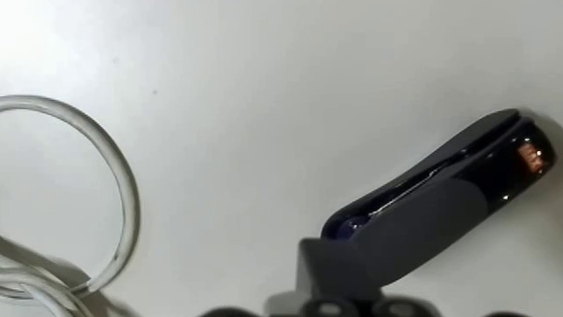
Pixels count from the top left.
Could you estimate how far pixel (555, 193) is from the camera? 0.391 m
distance camera pixel (296, 77) 0.382 m
Between pixel (555, 193) and pixel (315, 80), what's the distance? 0.154 m
